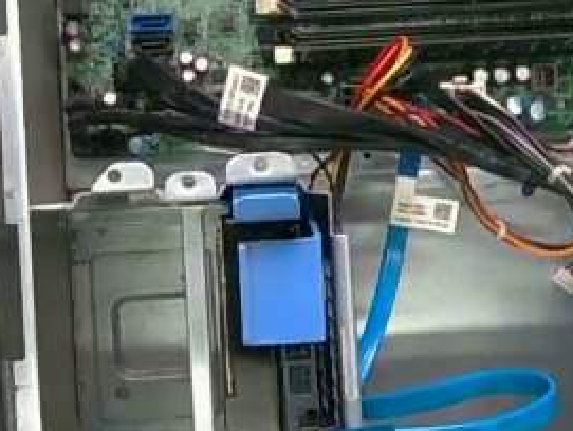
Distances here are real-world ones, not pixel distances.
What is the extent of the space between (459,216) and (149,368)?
0.150 meters

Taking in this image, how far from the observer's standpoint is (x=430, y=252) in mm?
371

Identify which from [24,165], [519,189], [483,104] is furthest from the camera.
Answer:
[519,189]

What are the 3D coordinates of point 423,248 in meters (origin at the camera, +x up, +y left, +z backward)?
(-0.014, -0.061, -0.371)

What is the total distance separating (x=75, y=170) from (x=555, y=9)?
0.696 ft

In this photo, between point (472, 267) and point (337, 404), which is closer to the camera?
point (337, 404)

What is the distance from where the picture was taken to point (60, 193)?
0.339 m

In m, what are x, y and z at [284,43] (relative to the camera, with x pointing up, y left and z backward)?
(0.070, 0.001, -0.338)

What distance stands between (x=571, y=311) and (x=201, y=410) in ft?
0.717

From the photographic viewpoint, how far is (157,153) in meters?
0.349

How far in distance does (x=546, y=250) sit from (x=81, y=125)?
0.646 feet

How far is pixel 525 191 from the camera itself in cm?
30.3

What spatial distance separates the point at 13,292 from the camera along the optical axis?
0.644ft

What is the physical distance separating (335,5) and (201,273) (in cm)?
16.9

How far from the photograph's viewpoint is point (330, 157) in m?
0.304

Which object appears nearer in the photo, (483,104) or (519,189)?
(483,104)

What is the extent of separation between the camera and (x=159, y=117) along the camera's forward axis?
295 millimetres

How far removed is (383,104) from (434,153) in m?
0.028

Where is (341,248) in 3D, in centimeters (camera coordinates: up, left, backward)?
(-0.8, -1.5, -22.2)

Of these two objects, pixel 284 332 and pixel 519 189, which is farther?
pixel 519 189

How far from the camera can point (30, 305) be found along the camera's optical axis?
0.197 metres

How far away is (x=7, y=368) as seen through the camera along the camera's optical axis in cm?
19.6

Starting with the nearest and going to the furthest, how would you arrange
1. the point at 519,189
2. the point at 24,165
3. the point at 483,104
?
the point at 24,165 < the point at 483,104 < the point at 519,189
